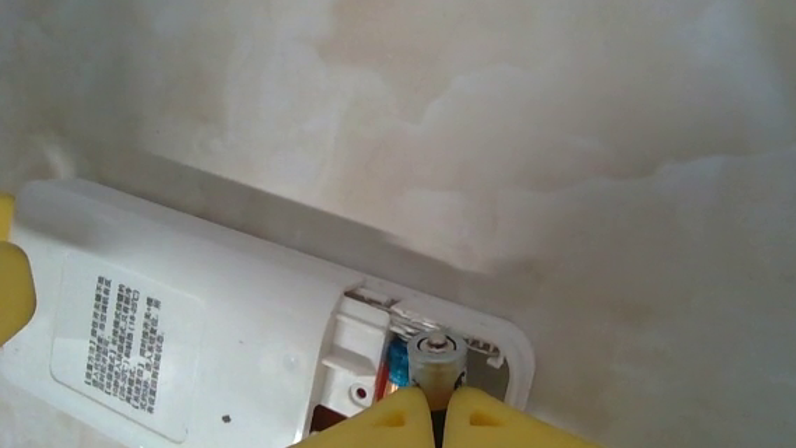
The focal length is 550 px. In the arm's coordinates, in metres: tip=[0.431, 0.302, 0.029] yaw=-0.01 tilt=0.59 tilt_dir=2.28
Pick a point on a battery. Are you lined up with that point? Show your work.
Battery: at (437, 363)
Going straight down, the gripper lands at: (467, 392)
Error right in the picture ≈ 0.002 m
Error up in the picture ≈ 0.011 m
Picture right, in the arm's axes = (cos(yaw), sin(yaw)) = (cos(-0.01), sin(-0.01)) = (1.000, -0.010)
Picture up, in the arm's axes = (-sin(yaw), cos(yaw)) = (0.010, 1.000)
Move = error right * picture right + error up * picture up = 0.002 * (1.000, -0.010) + 0.011 * (0.010, 1.000) = (0.002, 0.011) m
Goal = tip + move = (0.431, 0.302) + (0.002, 0.011) = (0.433, 0.313) m
Distance to move = sqrt(0.002^2 + 0.011^2) = 0.011 m
Lined up (within 0.02 m)? 0.011 < 0.02, so yes
